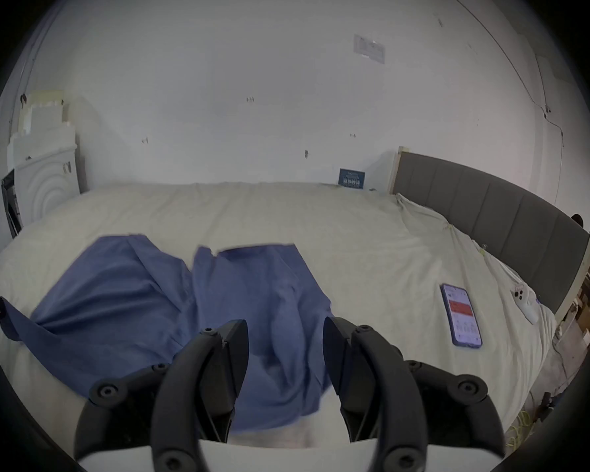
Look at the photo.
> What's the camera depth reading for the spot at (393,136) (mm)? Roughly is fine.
1024 millimeters.
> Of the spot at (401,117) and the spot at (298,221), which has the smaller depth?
The spot at (298,221).
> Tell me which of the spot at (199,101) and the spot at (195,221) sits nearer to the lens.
The spot at (195,221).
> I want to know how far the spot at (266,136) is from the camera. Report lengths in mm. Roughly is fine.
930 millimeters.
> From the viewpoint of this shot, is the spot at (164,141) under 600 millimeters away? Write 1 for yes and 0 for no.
0
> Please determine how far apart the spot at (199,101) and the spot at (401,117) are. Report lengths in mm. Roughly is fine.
1243 millimeters.
